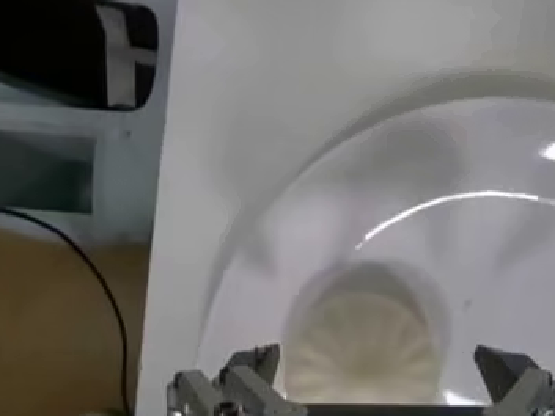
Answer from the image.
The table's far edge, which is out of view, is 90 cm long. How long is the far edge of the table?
The far edge of the table is 90 cm long.
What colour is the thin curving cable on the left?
Black
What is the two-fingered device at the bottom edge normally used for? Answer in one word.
Gripping
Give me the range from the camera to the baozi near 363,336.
238 mm
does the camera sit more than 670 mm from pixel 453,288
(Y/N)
N
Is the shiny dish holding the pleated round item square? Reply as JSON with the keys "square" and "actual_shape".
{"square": false, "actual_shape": "round"}
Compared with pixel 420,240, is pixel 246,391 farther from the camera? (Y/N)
N
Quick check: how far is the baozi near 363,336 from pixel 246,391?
91 mm
